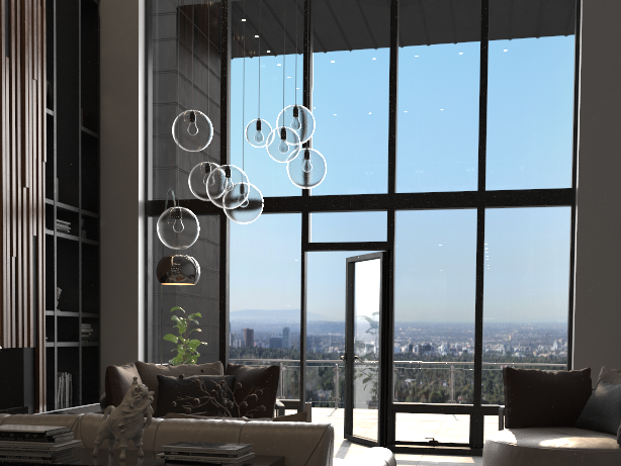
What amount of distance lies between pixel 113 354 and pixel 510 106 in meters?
4.63

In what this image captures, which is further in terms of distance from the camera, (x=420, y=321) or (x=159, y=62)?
(x=159, y=62)

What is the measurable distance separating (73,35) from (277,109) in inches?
83.2

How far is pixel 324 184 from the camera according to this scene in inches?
358

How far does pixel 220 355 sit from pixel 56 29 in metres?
3.58

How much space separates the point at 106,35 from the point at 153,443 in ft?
23.0

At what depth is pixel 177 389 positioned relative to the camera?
716 centimetres

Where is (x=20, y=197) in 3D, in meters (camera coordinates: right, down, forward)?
(-2.40, -0.29, 7.39)

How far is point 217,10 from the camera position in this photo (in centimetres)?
952

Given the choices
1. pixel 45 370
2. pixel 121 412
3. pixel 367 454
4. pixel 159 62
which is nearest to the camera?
pixel 121 412

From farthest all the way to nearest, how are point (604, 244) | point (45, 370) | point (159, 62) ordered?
point (159, 62) → point (604, 244) → point (45, 370)

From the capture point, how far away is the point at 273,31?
9376mm

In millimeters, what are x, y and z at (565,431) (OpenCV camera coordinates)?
(1968, 1519, 6736)

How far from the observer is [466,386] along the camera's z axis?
857 cm

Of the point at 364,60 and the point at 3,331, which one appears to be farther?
the point at 364,60

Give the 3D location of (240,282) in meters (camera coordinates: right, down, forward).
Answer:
(-0.73, 0.51, 9.15)

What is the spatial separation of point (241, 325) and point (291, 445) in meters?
6.05

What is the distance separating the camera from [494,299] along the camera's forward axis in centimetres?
862

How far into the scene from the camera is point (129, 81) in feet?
30.7

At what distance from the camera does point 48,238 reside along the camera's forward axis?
27.1 feet

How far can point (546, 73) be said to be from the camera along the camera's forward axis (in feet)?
28.8

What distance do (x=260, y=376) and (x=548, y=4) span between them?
4544mm

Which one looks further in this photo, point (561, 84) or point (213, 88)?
point (213, 88)
